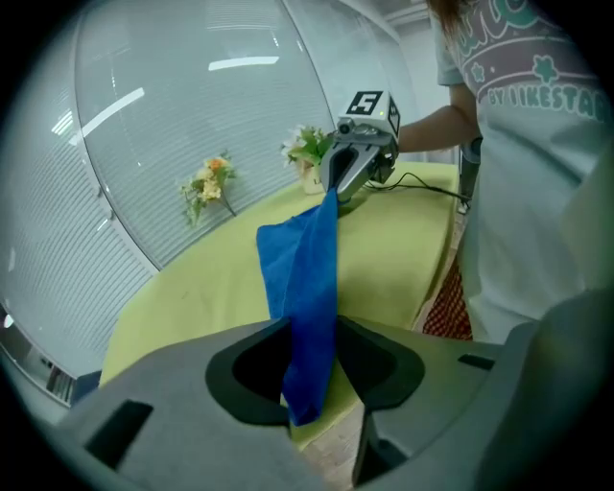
From this vantage point, how far off is the point at (342, 320)?
9 centimetres
If I drew a straight line from the point at (339, 253) to the point at (342, 320), how long would it be?
10 centimetres
How far are the point at (324, 238) and the point at (397, 137) from each other?
21 centimetres
the camera and the point at (293, 115) less than 23 centimetres apart? (Y/N)
N
Say the depth of the point at (324, 238).
16 centimetres
the camera and the point at (438, 194) more than 40 centimetres apart? (Y/N)
N
Work out how far the point at (397, 137) is from the camera's viewpoint.
18 centimetres
What's the 3D distance the point at (293, 115) to the point at (219, 136)?
34 centimetres
